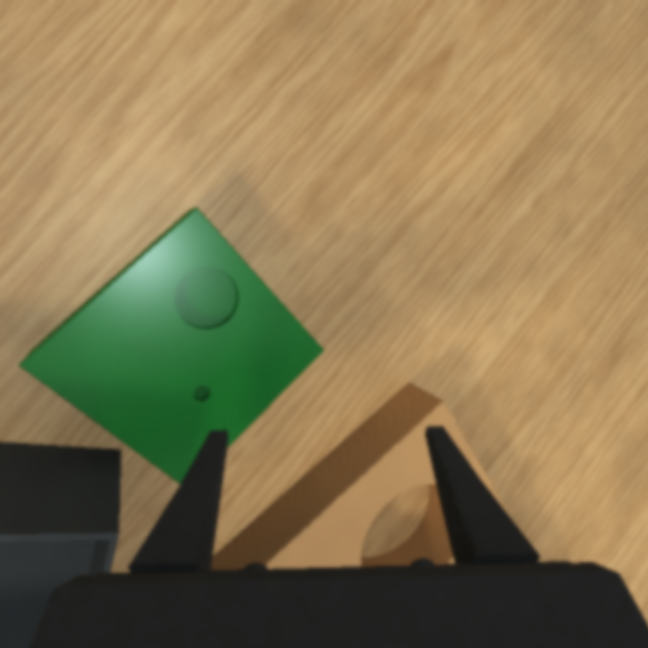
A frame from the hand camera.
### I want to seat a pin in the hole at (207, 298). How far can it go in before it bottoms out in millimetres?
4

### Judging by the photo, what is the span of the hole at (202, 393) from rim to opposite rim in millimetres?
6

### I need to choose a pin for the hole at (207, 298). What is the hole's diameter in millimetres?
21

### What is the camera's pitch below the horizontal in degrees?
63

